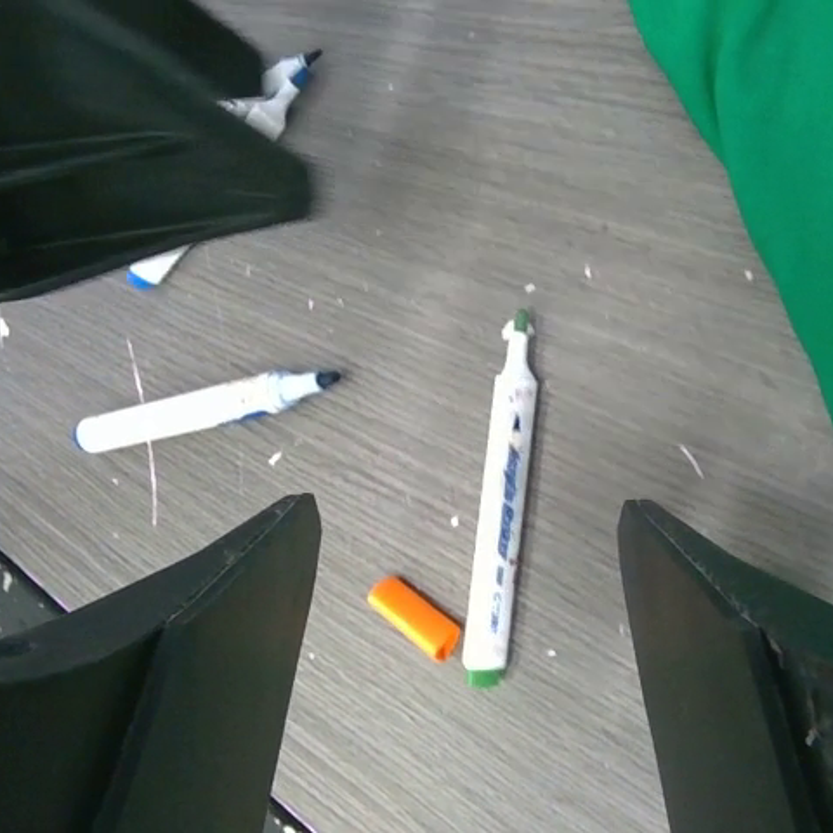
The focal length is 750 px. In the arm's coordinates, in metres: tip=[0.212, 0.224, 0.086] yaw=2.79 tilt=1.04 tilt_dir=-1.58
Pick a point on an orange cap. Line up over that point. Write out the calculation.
Orange cap: pixel (398, 603)
Where the gripper would land: (596, 505)
Offset right in the picture ≈ -0.063 m
Offset up in the picture ≈ -0.032 m
Picture right, in the arm's axes = (cos(yaw), sin(yaw)) = (cos(2.79), sin(2.79)) = (-0.939, 0.344)
Picture up, in the arm's axes = (-sin(yaw), cos(yaw)) = (-0.344, -0.939)
Move = offset right × picture right + offset up × picture up = -0.063 × (-0.939, 0.344) + (-0.032) × (-0.344, -0.939) = (0.070, 0.008) m
New position = tip + move = (0.212, 0.224) + (0.070, 0.008) = (0.282, 0.232) m
Length of the move = √(0.070² + 0.008²) = 0.070 m
Lined up before moving (within 0.02 m)? 0.070 ≥ 0.02, so no
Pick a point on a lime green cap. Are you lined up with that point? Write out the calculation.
Lime green cap: pixel (485, 677)
Where the gripper would land: (596, 505)
Offset right in the picture ≈ -0.034 m
Offset up in the picture ≈ -0.052 m
Picture right, in the arm's axes = (cos(yaw), sin(yaw)) = (cos(2.79), sin(2.79)) = (-0.939, 0.344)
Picture up, in the arm's axes = (-sin(yaw), cos(yaw)) = (-0.344, -0.939)
Move = offset right × picture right + offset up × picture up = -0.034 × (-0.939, 0.344) + (-0.052) × (-0.344, -0.939) = (0.050, 0.037) m
New position = tip + move = (0.212, 0.224) + (0.050, 0.037) = (0.262, 0.261) m
Length of the move = √(0.050² + 0.037²) = 0.062 m
Lined up (within 0.02 m)? 0.062 ≥ 0.02, so no
